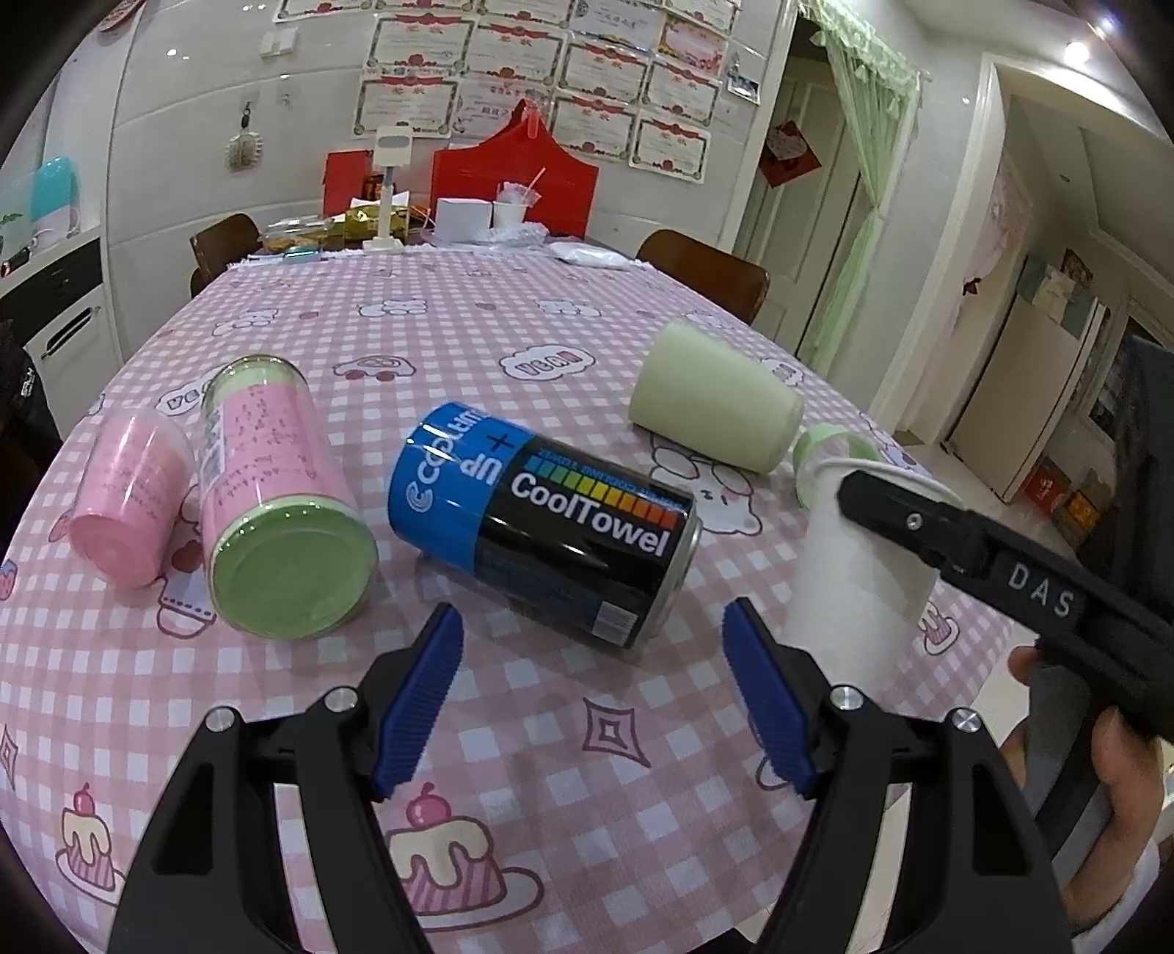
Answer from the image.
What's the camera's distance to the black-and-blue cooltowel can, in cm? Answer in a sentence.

The camera is 14.9 centimetres from the black-and-blue cooltowel can.

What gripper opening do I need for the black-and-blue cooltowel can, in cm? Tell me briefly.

Probably around 5.9 centimetres.

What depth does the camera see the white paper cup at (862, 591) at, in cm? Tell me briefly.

Maybe 14.0 centimetres.

